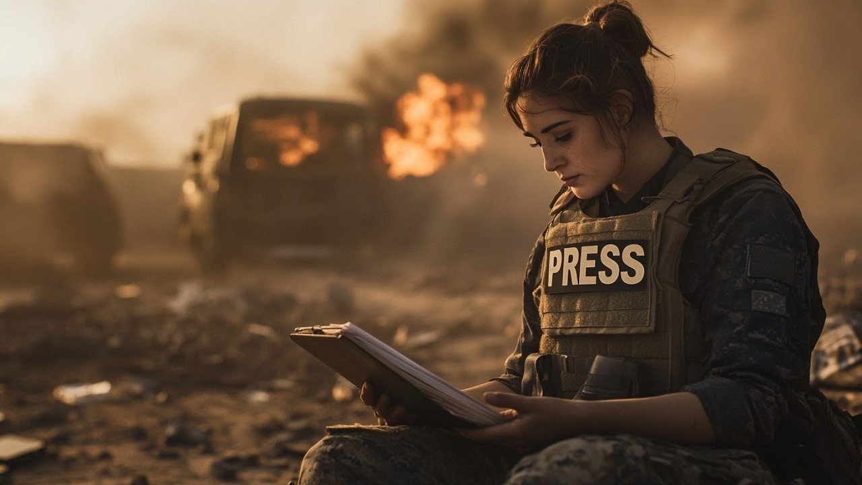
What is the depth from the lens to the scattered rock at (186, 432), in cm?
449.2
